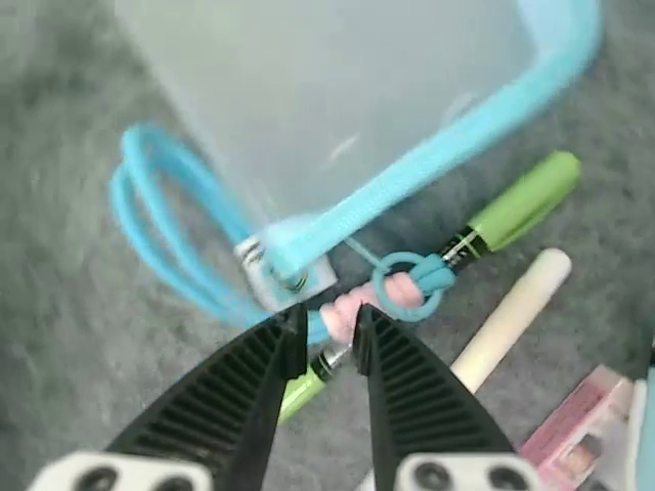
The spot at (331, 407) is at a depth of 17.8 cm.
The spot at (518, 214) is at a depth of 15.7 cm.
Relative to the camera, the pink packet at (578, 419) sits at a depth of 16.7 cm.
